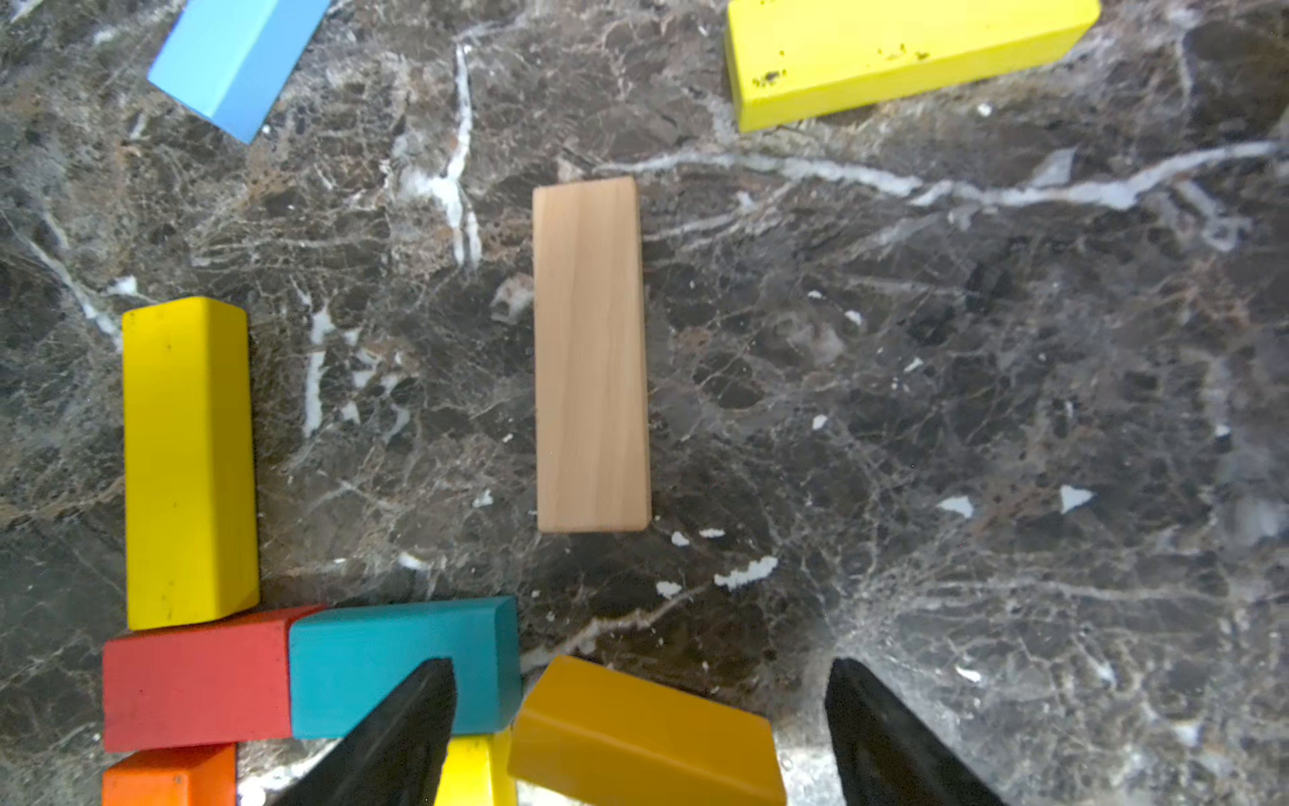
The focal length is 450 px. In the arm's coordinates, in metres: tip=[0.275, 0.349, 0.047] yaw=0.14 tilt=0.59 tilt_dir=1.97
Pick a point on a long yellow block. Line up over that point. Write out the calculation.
Long yellow block: at (619, 740)
Where the gripper would land: (659, 619)
Offset right in the picture ≈ -0.005 m
Offset up in the picture ≈ -0.016 m
Picture right, in the arm's axes = (cos(yaw), sin(yaw)) = (cos(0.14), sin(0.14)) = (0.990, 0.140)
Picture up, in the arm's axes = (-sin(yaw), cos(yaw)) = (-0.140, 0.990)
Move = offset right × picture right + offset up × picture up = -0.005 × (0.990, 0.140) + (-0.016) × (-0.140, 0.990) = (-0.003, -0.017) m
Goal = tip + move = (0.275, 0.349) + (-0.003, -0.017) = (0.272, 0.332) m
Length of the move = √((-0.003)² + (-0.017)²) = 0.017 m
Already lined up (within 0.02 m)? 0.017 < 0.02, so yes
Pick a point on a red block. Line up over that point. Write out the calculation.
Red block: at (195, 684)
Where the gripper would land: (659, 619)
Offset right in the picture ≈ -0.130 m
Offset up in the picture ≈ -0.018 m
Picture right, in the arm's axes = (cos(yaw), sin(yaw)) = (cos(0.14), sin(0.14)) = (0.990, 0.140)
Picture up, in the arm's axes = (-sin(yaw), cos(yaw)) = (-0.140, 0.990)
Move = offset right × picture right + offset up × picture up = -0.130 × (0.990, 0.140) + (-0.018) × (-0.140, 0.990) = (-0.126, -0.036) m
Goal = tip + move = (0.275, 0.349) + (-0.126, -0.036) = (0.149, 0.313) m
Length of the move = √((-0.126)² + (-0.036)²) = 0.131 m
Already lined up (within 0.02 m)? 0.131 ≥ 0.02, so no
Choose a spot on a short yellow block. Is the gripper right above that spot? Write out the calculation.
Short yellow block: at (476, 782)
Where the gripper would land: (659, 619)
Offset right in the picture ≈ -0.045 m
Offset up in the picture ≈ -0.036 m
Picture right, in the arm's axes = (cos(yaw), sin(yaw)) = (cos(0.14), sin(0.14)) = (0.990, 0.140)
Picture up, in the arm's axes = (-sin(yaw), cos(yaw)) = (-0.140, 0.990)
Move = offset right × picture right + offset up × picture up = -0.045 × (0.990, 0.140) + (-0.036) × (-0.140, 0.990) = (-0.040, -0.042) m
Goal = tip + move = (0.275, 0.349) + (-0.040, -0.042) = (0.235, 0.307) m
Length of the move = √((-0.040)² + (-0.042)²) = 0.058 m
Lined up (within 0.02 m)? 0.058 ≥ 0.02, so no
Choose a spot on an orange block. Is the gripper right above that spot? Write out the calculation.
Orange block: at (190, 776)
Where the gripper would land: (659, 619)
Offset right in the picture ≈ -0.130 m
Offset up in the picture ≈ -0.042 m
Picture right, in the arm's axes = (cos(yaw), sin(yaw)) = (cos(0.14), sin(0.14)) = (0.990, 0.140)
Picture up, in the arm's axes = (-sin(yaw), cos(yaw)) = (-0.140, 0.990)
Move = offset right × picture right + offset up × picture up = -0.130 × (0.990, 0.140) + (-0.042) × (-0.140, 0.990) = (-0.123, -0.060) m
Goal = tip + move = (0.275, 0.349) + (-0.123, -0.060) = (0.152, 0.289) m
Length of the move = √((-0.123)² + (-0.060)²) = 0.137 m
Lined up (within 0.02 m)? 0.137 ≥ 0.02, so no
